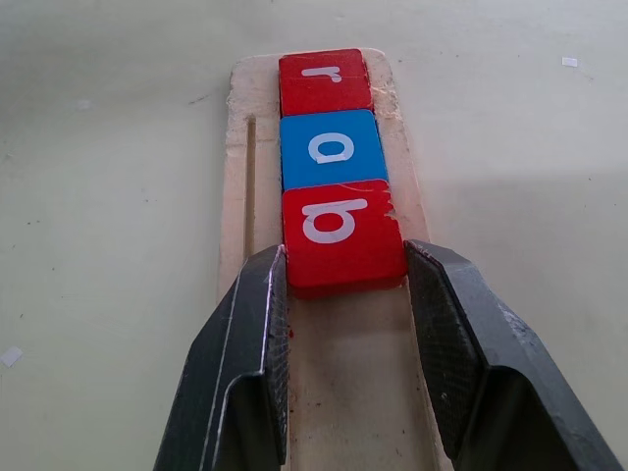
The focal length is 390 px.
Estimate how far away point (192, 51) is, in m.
0.173
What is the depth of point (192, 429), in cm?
5.3
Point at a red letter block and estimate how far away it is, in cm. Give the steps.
Position in the image: (340, 231)
Opposite edges: (286, 245), (398, 232)
Size in pixels = √((398 - 286)² + (245 - 232)²) = 113 px
Real size ≈ 2.9 cm
Depth = focal length · real size / size in pixels = 390 · 2.9 / 113 = 10.0 cm
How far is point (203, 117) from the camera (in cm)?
15.1
